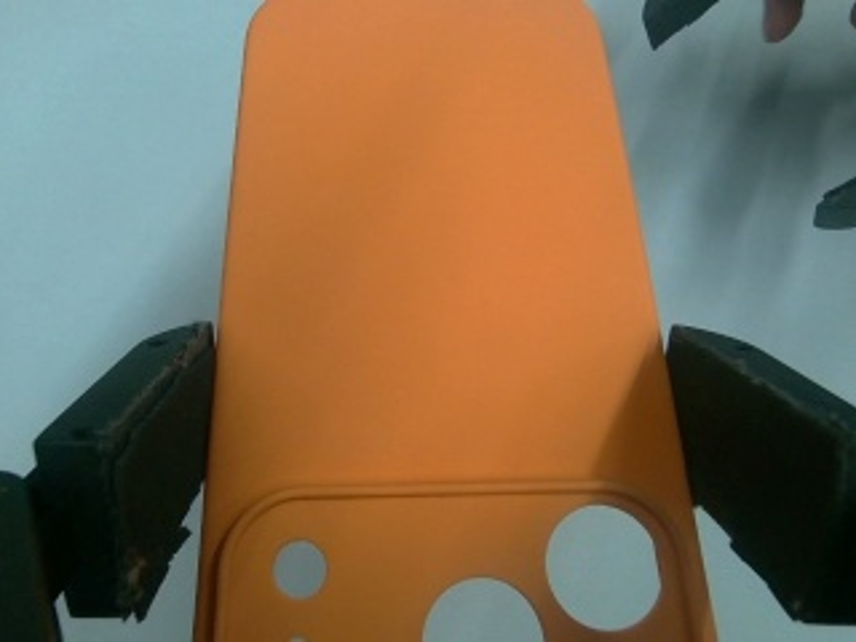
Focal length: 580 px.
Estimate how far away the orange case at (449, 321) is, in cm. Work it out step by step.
True size ≈ 6.6 cm
Edges: (220, 321), (656, 321)
Size in pixels = 656 - 220 = 436 px
Depth = focal length · true size / size in pixels = 580 · 6.6 / 436 = 8.8 cm
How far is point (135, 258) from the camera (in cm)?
22.3
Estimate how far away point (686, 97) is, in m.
0.269
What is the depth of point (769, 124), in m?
0.265
